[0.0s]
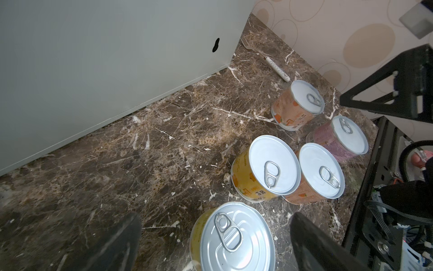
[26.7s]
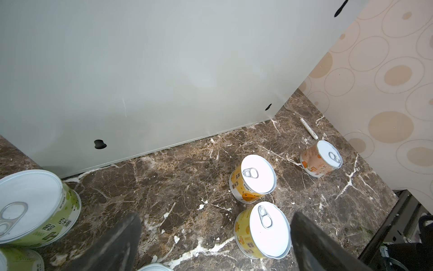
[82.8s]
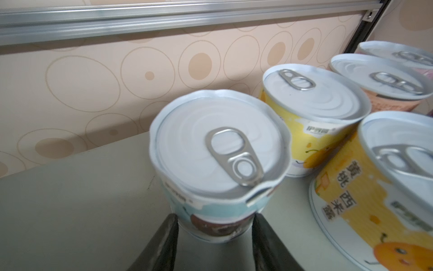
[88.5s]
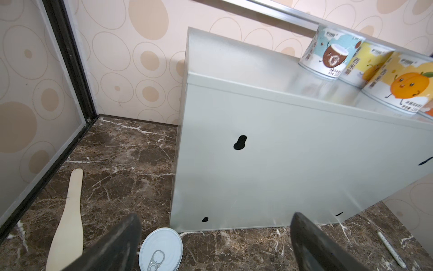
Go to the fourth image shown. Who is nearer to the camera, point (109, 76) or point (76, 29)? Closer: point (76, 29)
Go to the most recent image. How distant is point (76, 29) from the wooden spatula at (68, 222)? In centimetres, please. Close to 46.7 cm.
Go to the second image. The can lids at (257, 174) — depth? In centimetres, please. 29.2 cm.
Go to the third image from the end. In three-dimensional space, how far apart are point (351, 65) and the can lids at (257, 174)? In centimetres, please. That's roughly 61.4 cm.
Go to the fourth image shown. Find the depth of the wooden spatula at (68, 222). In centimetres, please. It's 31.5 cm away.
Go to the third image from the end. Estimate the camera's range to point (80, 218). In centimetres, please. It's 22.6 cm away.
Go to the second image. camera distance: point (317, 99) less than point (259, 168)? no
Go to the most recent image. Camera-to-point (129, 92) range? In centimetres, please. About 55.0 cm from the camera.
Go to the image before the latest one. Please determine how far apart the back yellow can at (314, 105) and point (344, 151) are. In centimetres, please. Around 3.3 cm, point to point.
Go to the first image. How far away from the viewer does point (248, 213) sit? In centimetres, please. 15.8 cm from the camera.
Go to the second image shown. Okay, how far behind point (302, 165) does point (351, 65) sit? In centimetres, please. Point (351, 65) sits 15.3 cm further back.
